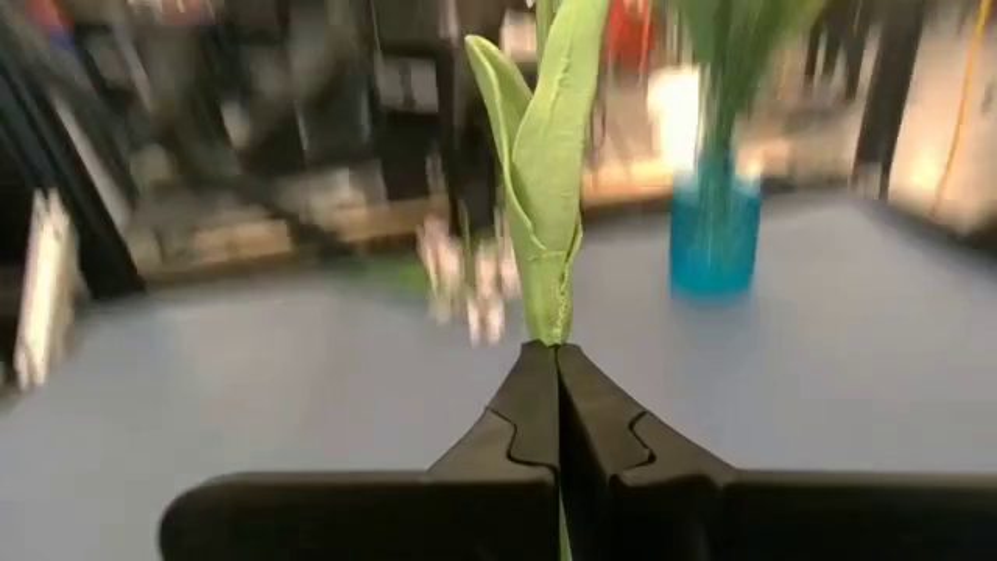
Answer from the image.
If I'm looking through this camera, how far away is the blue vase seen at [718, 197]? 345 millimeters
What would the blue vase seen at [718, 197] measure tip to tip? 100 millimeters
